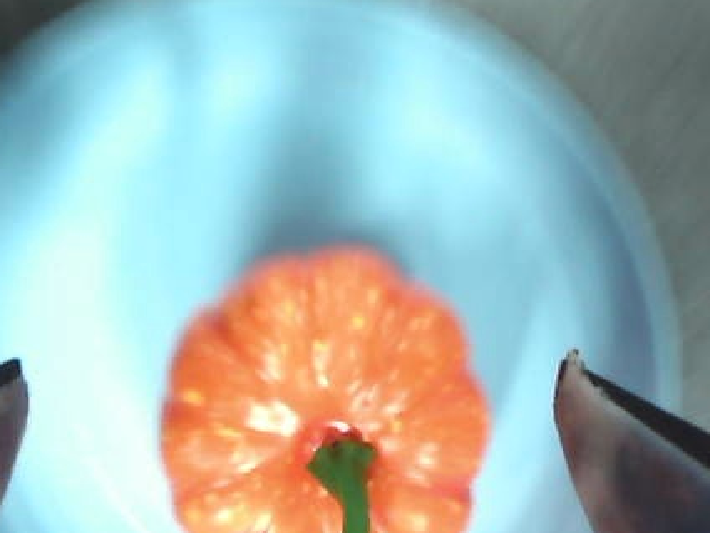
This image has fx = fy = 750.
To line up with the plate at (82, 170), the gripper must shift left.
Depth aside, aligning with the pumpkin at (324, 413) needs a move of 0.6 cm right and 1.9 cm down.
Relative to the camera, the plate at (82, 170) sits at a depth of 21.5 cm.
Looking down the gripper's axis, the fingertips are behind the pumpkin at (324, 413) by 1.8 cm.
